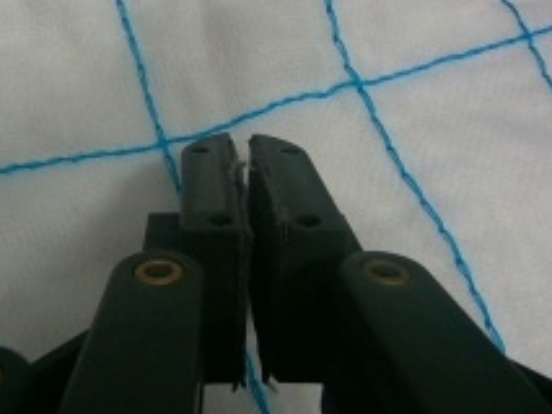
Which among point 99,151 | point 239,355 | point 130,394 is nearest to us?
point 130,394

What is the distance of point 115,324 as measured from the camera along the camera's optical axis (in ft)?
0.205

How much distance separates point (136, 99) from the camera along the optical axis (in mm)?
146

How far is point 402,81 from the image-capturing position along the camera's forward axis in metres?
0.158

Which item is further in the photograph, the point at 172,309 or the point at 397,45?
the point at 397,45

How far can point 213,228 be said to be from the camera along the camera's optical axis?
0.080 metres

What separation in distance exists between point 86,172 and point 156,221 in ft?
0.182

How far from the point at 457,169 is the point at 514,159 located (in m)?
0.016

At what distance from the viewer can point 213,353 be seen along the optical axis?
8.4 cm

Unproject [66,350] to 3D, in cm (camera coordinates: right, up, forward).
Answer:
(-2.6, -1.8, 6.8)

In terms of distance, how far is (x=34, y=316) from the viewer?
12.7 centimetres

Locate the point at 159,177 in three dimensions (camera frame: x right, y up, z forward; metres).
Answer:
(-0.030, 0.008, 0.143)

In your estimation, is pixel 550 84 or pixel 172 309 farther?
pixel 550 84

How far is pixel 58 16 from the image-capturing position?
0.145 m

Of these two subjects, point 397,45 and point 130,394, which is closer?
point 130,394

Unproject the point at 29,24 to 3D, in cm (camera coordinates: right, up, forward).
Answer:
(-6.7, 5.0, 14.3)

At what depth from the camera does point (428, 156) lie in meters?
0.155

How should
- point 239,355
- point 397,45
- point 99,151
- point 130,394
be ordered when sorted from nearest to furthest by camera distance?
point 130,394, point 239,355, point 99,151, point 397,45

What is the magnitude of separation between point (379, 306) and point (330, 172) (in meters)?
0.084

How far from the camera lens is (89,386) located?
5.4 cm

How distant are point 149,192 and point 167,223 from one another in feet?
0.174

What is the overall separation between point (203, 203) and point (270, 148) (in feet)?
0.078

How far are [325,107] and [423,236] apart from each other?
4.2 centimetres
